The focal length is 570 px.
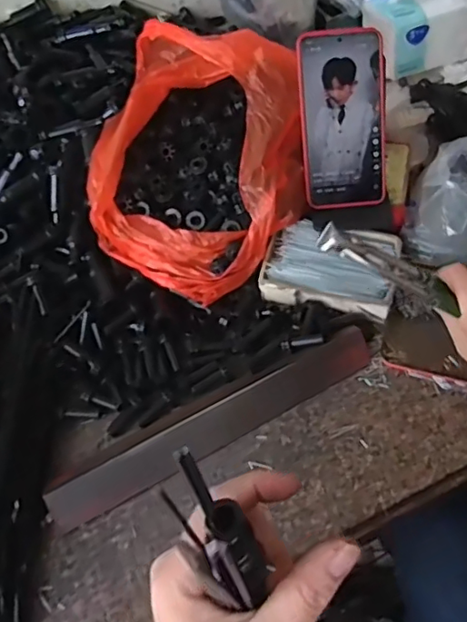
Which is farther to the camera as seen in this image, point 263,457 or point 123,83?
point 123,83

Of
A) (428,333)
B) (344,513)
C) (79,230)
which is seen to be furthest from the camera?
(79,230)

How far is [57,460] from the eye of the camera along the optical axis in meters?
0.515

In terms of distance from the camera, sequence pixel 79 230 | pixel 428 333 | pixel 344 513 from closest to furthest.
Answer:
pixel 344 513
pixel 428 333
pixel 79 230

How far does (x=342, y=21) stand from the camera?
0.701m

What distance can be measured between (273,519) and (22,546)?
0.615 feet

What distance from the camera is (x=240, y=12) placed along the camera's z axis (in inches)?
26.36

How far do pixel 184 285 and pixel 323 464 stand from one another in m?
0.200

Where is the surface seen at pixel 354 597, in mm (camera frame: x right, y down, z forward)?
(229, 519, 1116)

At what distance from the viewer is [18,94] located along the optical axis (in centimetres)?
61.5

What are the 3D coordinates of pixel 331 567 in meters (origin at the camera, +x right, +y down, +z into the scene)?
(0.042, 0.106, 0.253)

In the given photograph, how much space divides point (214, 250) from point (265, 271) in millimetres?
54

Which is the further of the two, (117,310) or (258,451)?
(117,310)

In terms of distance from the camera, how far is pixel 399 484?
466mm

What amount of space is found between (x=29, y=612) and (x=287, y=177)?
0.402m

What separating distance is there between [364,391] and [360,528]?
109 millimetres

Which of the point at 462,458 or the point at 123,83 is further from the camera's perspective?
the point at 123,83

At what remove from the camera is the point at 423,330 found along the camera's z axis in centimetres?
53.2

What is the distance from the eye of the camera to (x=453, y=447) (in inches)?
18.72

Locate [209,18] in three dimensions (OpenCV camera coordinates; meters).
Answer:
(-0.034, -0.409, 0.763)

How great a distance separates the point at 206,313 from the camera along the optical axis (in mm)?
553

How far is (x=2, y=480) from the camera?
0.482 meters

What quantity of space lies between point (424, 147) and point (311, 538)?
0.431 metres
